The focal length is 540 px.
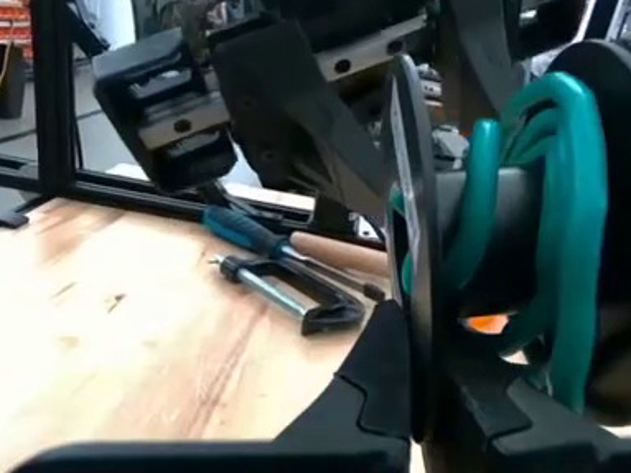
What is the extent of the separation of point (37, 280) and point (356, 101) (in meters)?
0.428

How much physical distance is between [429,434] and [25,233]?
0.628 m

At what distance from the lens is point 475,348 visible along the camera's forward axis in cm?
8.1

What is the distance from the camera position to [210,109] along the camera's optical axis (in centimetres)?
19.2

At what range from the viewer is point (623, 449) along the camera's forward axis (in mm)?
34

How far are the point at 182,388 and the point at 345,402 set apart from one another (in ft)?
1.206

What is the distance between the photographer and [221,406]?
0.394m

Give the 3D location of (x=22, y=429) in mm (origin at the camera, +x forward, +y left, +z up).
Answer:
(351, 187, -124)

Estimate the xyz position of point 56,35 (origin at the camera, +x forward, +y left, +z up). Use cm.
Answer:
(64.4, 30.0, 23.5)

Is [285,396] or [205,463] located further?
[285,396]

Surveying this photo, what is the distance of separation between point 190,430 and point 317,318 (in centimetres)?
16.9

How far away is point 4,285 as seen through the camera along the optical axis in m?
0.505

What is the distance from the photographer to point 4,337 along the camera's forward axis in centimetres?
43.6

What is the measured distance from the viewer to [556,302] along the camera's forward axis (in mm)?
89

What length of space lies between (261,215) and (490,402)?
0.646 m

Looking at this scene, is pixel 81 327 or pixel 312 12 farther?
pixel 81 327

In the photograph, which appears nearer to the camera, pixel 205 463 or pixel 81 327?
pixel 205 463

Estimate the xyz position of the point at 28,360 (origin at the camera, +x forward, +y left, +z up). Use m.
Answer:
(0.415, 0.215, -0.094)

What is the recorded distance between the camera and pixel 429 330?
0.276 feet

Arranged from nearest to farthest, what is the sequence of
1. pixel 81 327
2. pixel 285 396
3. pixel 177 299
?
pixel 285 396 → pixel 81 327 → pixel 177 299

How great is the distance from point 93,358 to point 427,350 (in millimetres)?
401

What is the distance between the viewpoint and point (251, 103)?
0.575ft

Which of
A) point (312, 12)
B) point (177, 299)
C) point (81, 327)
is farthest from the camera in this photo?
point (177, 299)
